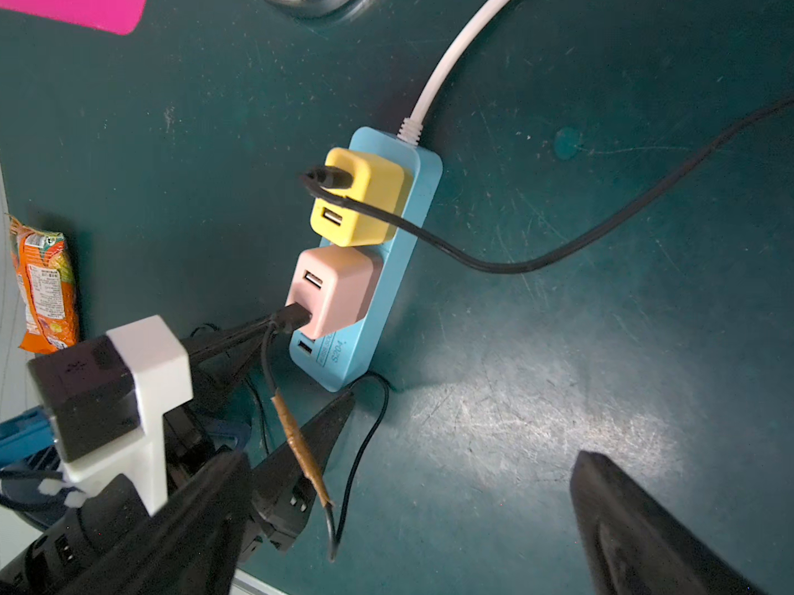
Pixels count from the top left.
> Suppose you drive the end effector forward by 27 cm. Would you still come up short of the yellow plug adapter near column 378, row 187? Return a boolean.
false
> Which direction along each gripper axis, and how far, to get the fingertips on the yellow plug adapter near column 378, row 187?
left: 1.2 cm / up: 3.6 cm / forward: 12.4 cm
